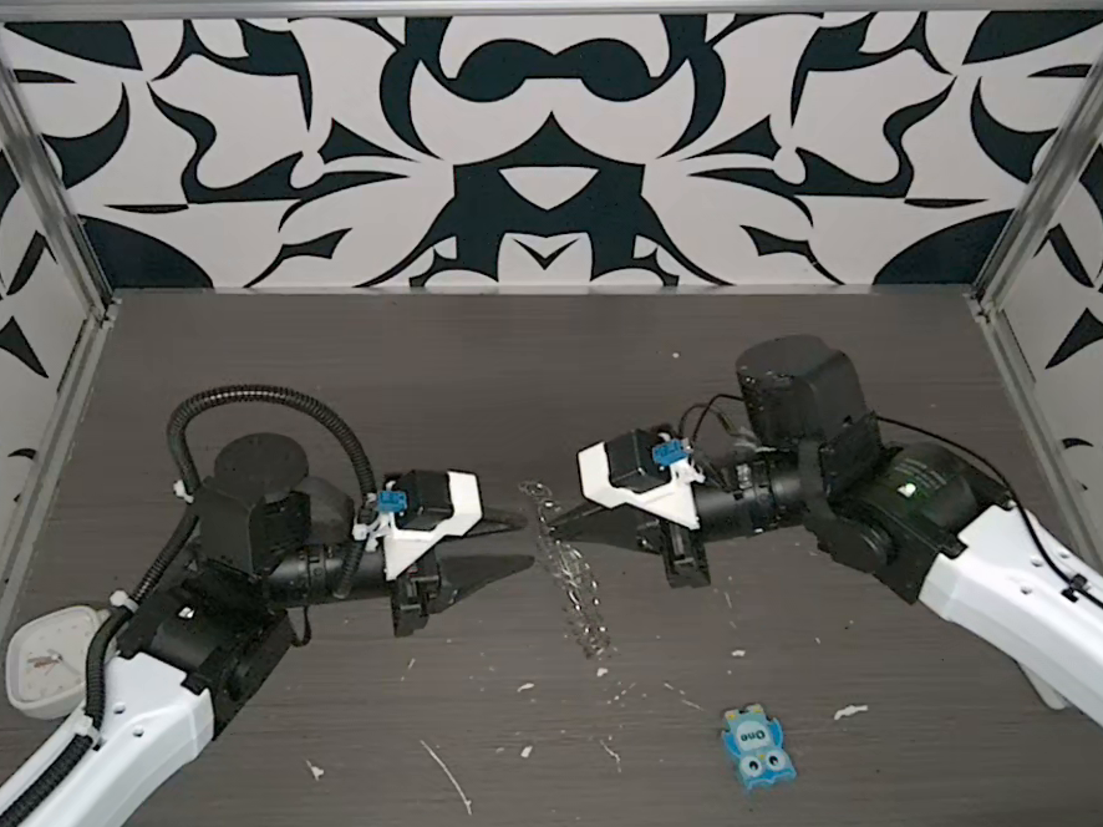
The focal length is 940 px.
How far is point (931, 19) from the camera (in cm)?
99.1
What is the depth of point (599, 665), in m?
0.914
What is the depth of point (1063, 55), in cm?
101.5
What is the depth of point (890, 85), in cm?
104.9
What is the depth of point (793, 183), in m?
1.160
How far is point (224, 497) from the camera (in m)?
0.557
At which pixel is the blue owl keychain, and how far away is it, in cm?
(756, 742), 85.0 cm
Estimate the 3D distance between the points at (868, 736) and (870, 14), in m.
0.725
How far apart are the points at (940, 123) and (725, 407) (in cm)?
67.2
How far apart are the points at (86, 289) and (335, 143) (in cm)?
40.3
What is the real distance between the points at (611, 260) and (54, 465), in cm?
72.5
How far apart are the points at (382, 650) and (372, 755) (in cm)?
9.9
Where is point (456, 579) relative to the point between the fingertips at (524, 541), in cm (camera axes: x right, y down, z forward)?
-4.7, 1.7, -5.4
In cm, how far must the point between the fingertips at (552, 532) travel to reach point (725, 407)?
15.1
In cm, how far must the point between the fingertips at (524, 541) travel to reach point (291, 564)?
16.7
